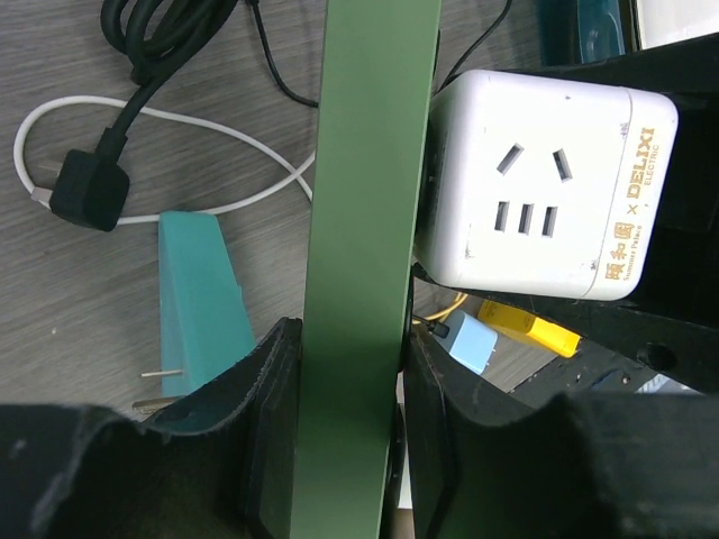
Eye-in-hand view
1. A curtain is lowered over the photo from its top edge. Which of the white adapter or the yellow charger gets covered first?
the white adapter
2. If a lamp at the camera lit two equally pale objects, which would get more light, the yellow charger or the white adapter?
the white adapter
3. When a scanner sweeps this picture from top to bottom, does it reach the white adapter earlier than the yellow charger?
yes
